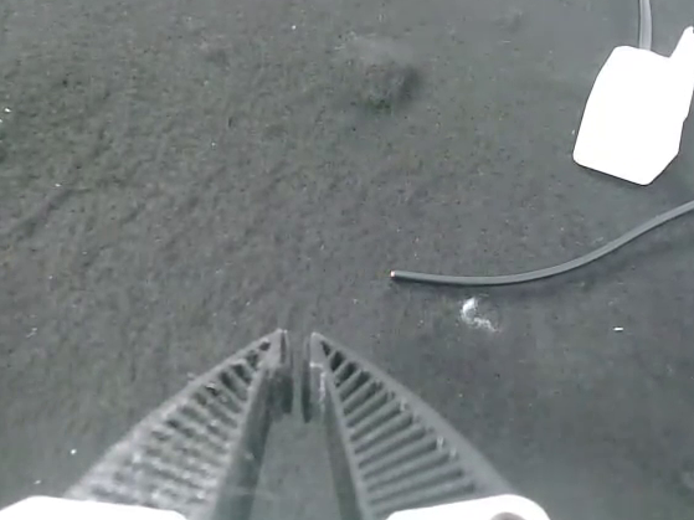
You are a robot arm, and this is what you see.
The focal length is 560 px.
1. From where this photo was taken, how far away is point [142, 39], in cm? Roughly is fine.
I'd estimate 23 cm.
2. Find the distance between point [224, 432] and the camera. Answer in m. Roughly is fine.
0.10 m, roughly.
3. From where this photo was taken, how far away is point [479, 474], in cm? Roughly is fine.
About 9 cm from the camera.
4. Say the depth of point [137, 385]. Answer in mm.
Somewhere near 174 mm.
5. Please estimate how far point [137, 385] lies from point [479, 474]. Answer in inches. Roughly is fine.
About 5 in apart.
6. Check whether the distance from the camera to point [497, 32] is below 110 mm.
Nope
